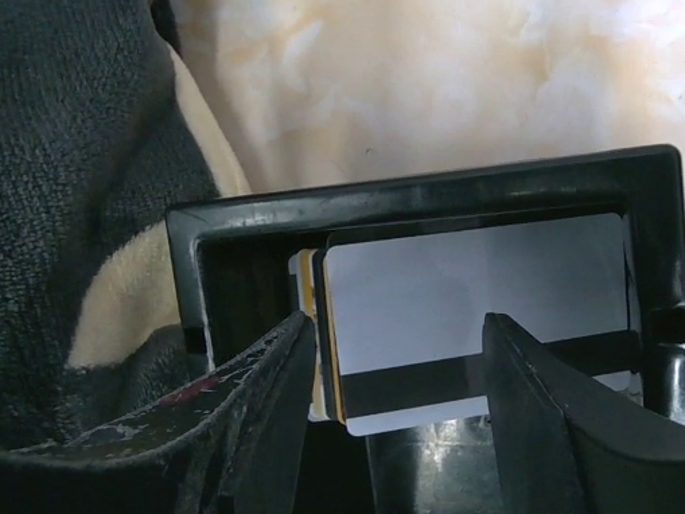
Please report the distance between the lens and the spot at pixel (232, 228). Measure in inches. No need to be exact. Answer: 6 in
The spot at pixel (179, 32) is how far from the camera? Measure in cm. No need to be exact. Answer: 24 cm
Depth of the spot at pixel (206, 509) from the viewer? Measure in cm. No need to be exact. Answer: 7 cm
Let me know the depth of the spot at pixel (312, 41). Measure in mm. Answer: 212 mm
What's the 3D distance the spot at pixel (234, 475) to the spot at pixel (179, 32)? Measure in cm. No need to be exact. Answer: 20 cm
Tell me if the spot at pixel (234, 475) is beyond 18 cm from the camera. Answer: No
